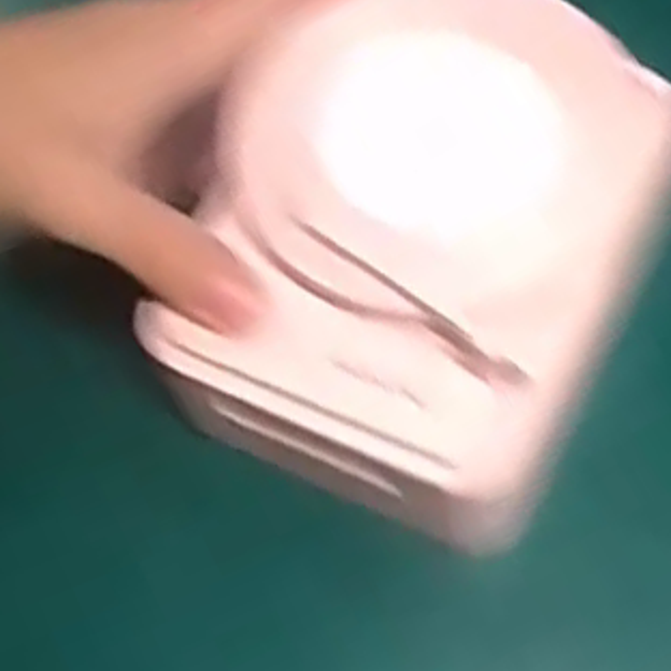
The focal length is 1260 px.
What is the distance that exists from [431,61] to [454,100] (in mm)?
14

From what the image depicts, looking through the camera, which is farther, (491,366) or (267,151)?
(267,151)

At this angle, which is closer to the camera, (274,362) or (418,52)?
(274,362)

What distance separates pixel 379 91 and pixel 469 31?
0.031m

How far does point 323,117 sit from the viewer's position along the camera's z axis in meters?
0.321

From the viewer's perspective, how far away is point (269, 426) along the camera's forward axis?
29.6 cm

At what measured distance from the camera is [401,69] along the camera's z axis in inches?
12.70

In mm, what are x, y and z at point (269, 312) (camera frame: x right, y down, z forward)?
(-15, -5, 300)

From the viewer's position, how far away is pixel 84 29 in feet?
1.054

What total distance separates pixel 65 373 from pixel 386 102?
12.2cm

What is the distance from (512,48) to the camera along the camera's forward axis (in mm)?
321

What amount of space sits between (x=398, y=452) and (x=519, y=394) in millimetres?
30

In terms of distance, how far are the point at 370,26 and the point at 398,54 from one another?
0.013m

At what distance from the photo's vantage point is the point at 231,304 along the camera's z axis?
301 millimetres

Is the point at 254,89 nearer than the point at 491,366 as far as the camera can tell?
No

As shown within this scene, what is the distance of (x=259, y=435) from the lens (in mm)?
303

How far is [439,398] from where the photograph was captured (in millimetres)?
287

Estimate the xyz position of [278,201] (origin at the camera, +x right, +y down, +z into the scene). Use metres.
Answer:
(-0.014, -0.033, 0.311)

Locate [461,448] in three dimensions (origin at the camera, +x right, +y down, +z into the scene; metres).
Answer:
(0.028, 0.025, 0.282)

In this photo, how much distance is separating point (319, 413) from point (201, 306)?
40 millimetres

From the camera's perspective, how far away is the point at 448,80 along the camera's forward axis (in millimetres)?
317
